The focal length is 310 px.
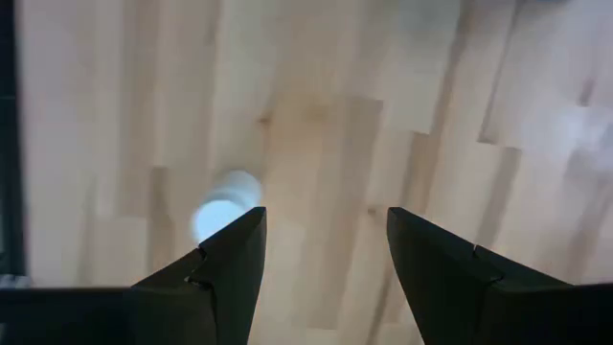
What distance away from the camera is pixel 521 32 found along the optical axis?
0.800 ft

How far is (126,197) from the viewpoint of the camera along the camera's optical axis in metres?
0.26

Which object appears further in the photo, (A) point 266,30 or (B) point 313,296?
(B) point 313,296

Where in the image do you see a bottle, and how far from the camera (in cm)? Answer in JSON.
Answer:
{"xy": [222, 211], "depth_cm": 18.9}

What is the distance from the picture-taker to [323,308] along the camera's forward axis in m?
0.29

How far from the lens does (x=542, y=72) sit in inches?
9.93

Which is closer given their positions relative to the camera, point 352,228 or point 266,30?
point 266,30

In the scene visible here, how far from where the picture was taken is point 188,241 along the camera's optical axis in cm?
26.8

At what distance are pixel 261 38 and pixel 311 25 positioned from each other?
0.04 metres

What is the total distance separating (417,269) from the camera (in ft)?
0.28

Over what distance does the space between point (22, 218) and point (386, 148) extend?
0.31m

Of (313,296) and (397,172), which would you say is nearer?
(397,172)

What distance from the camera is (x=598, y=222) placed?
289 mm

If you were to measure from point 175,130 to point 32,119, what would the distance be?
108 millimetres

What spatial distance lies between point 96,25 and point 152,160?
105 mm

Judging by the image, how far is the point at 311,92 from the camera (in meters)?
0.24

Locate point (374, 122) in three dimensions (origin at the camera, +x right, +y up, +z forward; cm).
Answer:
(5.7, 4.0, 25.3)

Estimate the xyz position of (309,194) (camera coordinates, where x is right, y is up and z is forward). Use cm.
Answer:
(0.4, -1.9, 26.4)
